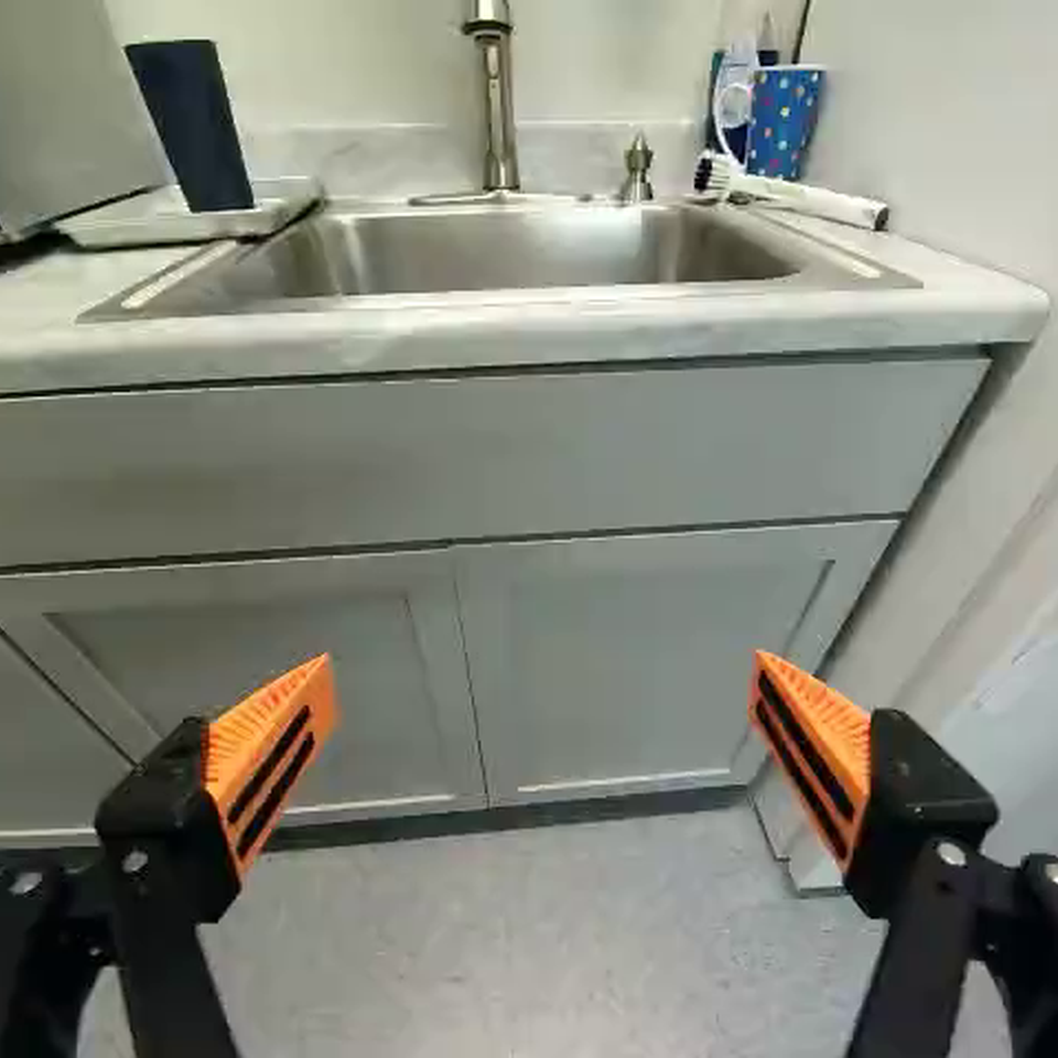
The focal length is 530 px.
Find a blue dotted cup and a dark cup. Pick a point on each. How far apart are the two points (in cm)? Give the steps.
Blue dotted cup: at (785, 93), depth ~ 63.8 cm
Dark cup: at (201, 126), depth ~ 54.2 cm
Offset across the image ~ 66.9 cm
Depth offset = 63.8 - 54.2 = 9.6 cm
Total distance = sqrt(offset across the image**2 + depth offset**2) = sqrt(66.9**2 + 9.6**2) = 67.6 cm
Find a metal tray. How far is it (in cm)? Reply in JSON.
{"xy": [153, 219], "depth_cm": 54.4}
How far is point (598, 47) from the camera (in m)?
0.73
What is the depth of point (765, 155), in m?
0.69
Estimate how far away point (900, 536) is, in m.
0.57
